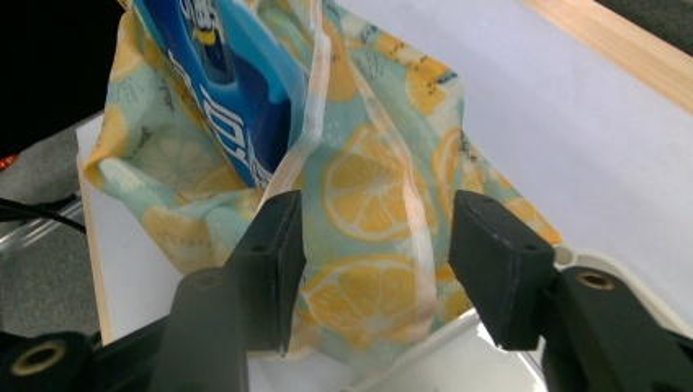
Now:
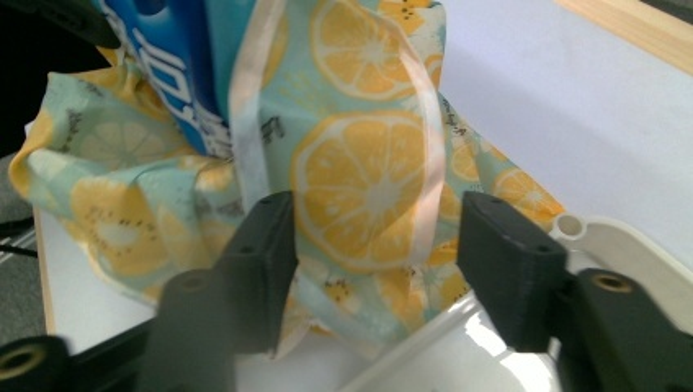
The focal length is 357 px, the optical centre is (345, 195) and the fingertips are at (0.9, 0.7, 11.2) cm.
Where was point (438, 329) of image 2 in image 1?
[441, 338]
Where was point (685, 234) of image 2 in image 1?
[669, 268]
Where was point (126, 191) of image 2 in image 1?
[196, 226]
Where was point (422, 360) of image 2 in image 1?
[425, 364]
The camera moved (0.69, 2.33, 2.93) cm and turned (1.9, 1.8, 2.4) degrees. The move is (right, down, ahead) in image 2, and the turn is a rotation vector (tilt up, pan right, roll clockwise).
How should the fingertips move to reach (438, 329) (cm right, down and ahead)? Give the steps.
Same point in image 1: (441, 338)
Lens distortion: small
Without the rotation = (441, 338) rotated by (-1.9, -1.8, -2.4) degrees = (436, 347)
Disparity in y = 347 - 329 = 18 px
Pixels from centre = 347 - 195 = 152 px
Depth = (focal length × move down - pixels from centre × move ahead) / disparity = (357 × 2.33 - 152 × 2.93) / 18 = (831.81 - 445.36) / 18 = 386.45 / 18 = 21.5 cm
Right of the camera = (x - centre x) × depth / focal length = (438 - 345) × 21.5 / 357 = 5.6 cm
Down from the camera = (y - centre y) × depth / focal length = (329 - 195) × 21.5 / 357 = 8.1 cm
From the fingertips = (right, down, depth) - fingertips = (5.6, 8.1, 21.5) - (0.9, 0.7, 11.2) = (4.7, 7.4, 10.3) cm
Is that point where the fingertips would close? no
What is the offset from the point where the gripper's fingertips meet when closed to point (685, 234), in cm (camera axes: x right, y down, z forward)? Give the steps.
Same point in image 1: (669, 268)
Lens distortion: small
Without the rotation = (669, 268) rotated by (-1.9, -1.8, -2.4) degrees = (654, 265)
Disparity in x = 654 - 685 = -31 px
Pixels from centre = 654 - 345 = 309 px
Depth = (focal length × move right - pixels from centre × move ahead) / disparity = (357 × 0.69 - 309 × 2.93) / (-31) = (246.33 - 905.37) / (-31) = -659.04 / (-31) = 21.3 cm
Right of the camera ≈ 20.5 cm
Down from the camera ≈ 2.4 cm
From the fingertips = (right, down, depth) - fingertips = (20.5, 2.4, 21.3) - (0.9, 0.7, 11.2) = (19.6, 1.7, 10.1) cm
Is that point where the fingertips would close? no
